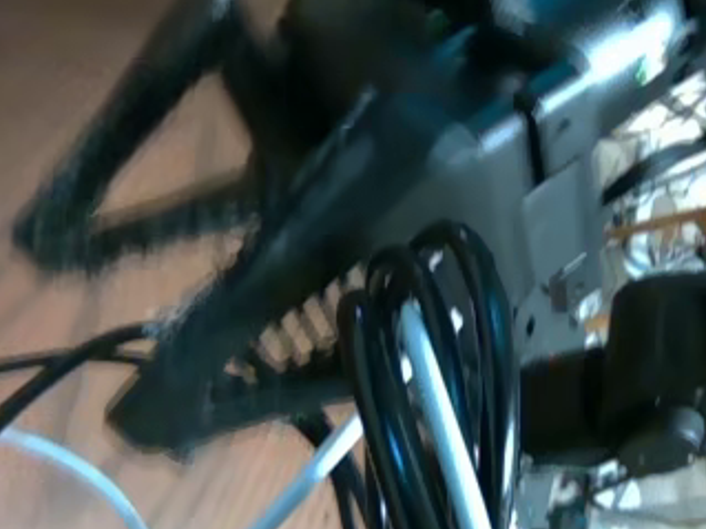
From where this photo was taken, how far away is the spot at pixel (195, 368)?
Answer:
It's about 12.8 cm away.
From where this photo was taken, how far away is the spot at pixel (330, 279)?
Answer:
It's about 12.4 cm away.
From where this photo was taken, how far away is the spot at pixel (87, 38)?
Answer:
It's about 34.9 cm away.
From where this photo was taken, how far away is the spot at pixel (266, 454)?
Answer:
It's about 33.6 cm away.
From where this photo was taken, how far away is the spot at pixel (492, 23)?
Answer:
It's about 14.6 cm away.
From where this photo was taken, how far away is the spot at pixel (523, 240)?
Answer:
It's about 14.0 cm away.
